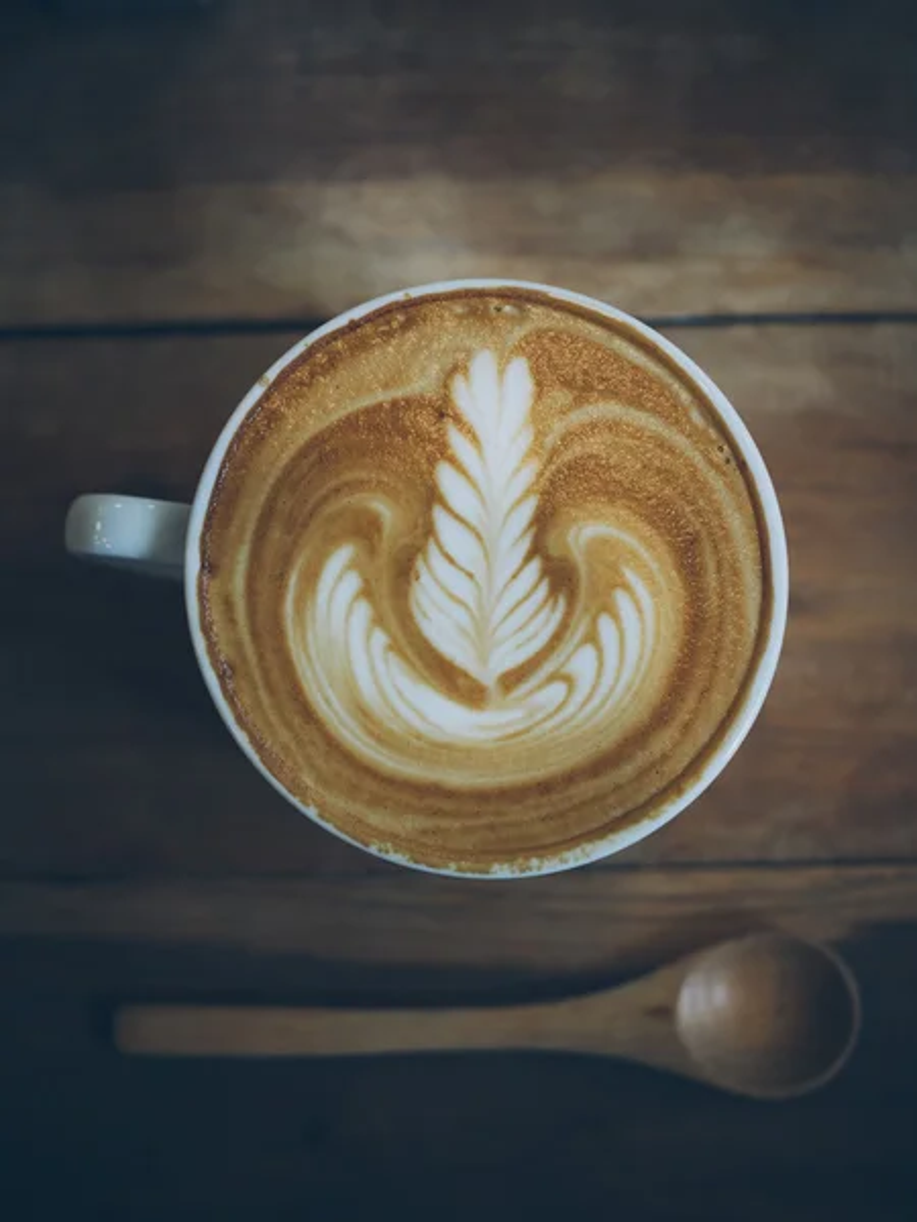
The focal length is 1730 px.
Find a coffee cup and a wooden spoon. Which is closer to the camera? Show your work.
Coffee cup: at (475, 579), depth ≈ 29.6 cm
Wooden spoon: at (646, 1019), depth ≈ 33.5 cm
Depths: 29.6 < 33.5
Closer: coffee cup
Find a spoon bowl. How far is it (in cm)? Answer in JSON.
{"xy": [769, 1015], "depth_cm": 34.0}
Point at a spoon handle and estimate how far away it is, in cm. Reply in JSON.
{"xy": [327, 1031], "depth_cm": 33.6}
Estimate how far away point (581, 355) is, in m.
0.30
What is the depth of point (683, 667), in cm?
29.2
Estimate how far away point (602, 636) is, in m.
0.29
